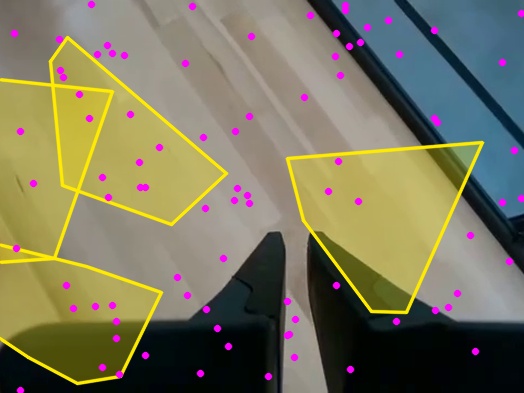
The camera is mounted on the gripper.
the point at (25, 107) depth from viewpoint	422 mm
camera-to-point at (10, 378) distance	36 mm
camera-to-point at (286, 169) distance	464 mm
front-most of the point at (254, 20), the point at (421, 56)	the point at (254, 20)
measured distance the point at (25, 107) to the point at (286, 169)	331 mm
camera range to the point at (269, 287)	73 mm
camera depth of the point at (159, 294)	388 mm
